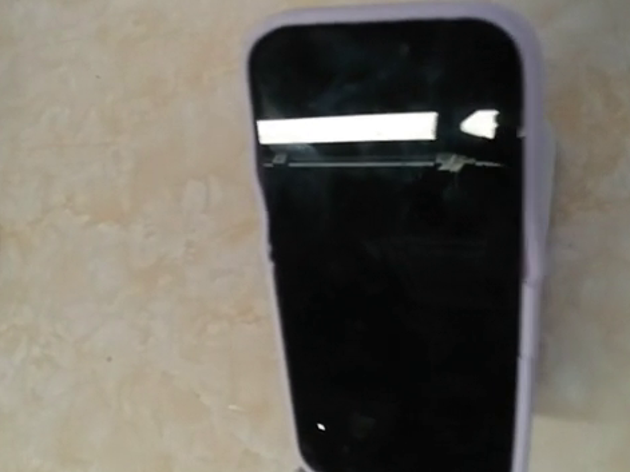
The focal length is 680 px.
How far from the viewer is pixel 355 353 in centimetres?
19.3

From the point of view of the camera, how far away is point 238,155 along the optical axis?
31.7cm

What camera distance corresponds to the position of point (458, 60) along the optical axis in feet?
0.48

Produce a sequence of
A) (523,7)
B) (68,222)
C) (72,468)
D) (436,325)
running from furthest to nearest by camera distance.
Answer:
1. (68,222)
2. (72,468)
3. (523,7)
4. (436,325)

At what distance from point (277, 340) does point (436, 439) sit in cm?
11.3

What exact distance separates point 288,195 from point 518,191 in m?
0.06

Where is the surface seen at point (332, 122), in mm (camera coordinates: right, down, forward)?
(4, -28, 167)

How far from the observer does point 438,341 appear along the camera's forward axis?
17.9 centimetres

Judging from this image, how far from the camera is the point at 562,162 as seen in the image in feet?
0.82

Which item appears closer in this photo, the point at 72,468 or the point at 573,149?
the point at 573,149

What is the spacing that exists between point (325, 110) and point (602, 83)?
0.452 feet

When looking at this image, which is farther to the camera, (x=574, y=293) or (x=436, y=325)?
(x=574, y=293)

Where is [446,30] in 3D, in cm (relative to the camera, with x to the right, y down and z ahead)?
(2.9, -4.5, 14.6)

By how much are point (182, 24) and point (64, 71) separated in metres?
0.09

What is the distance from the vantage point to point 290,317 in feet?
0.65

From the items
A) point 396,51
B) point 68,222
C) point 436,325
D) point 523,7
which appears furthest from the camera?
point 68,222

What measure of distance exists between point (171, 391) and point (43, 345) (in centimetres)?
9.3

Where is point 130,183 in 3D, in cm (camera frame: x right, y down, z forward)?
(-9.6, -2.7, 34.5)

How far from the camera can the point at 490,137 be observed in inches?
5.95

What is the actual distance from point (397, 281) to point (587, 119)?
123 millimetres

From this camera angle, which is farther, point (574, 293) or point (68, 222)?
point (68, 222)

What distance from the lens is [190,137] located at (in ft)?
1.09

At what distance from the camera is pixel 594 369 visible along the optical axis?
0.769ft
